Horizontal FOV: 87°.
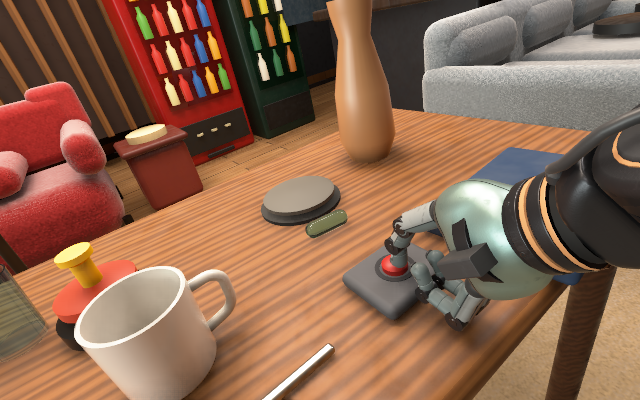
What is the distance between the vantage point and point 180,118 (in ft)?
9.760

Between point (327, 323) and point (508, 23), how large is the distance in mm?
1981

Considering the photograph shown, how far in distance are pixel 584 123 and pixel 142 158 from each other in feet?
7.989

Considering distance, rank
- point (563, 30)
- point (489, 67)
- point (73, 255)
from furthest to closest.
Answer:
point (563, 30)
point (489, 67)
point (73, 255)

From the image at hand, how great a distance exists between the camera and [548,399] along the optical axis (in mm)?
831

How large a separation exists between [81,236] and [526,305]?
96.09 inches

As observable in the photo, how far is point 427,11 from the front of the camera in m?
2.076

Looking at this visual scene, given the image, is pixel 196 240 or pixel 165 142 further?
pixel 165 142

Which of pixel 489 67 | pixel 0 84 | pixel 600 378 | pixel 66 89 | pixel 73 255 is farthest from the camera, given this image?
pixel 0 84

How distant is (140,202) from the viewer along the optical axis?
273.3 centimetres

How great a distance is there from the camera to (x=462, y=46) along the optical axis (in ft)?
5.143

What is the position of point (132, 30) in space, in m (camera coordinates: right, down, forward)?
(-1.446, -1.307, 2.586)

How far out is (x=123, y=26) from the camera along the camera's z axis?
2.561 metres

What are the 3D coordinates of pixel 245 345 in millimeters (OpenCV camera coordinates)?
(-74, 145, 335)

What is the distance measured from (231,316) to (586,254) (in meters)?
0.326

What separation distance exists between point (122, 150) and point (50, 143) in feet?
2.119

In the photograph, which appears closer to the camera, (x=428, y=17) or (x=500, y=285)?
(x=500, y=285)

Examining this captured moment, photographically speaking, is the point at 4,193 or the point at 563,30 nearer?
the point at 4,193

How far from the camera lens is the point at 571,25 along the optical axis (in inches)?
86.65

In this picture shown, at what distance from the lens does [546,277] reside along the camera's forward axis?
0.688ft

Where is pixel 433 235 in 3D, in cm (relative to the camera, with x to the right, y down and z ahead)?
(14.4, 4.5, 42.4)

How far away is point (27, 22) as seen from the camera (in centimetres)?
294.4

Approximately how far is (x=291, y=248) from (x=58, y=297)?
27.6cm
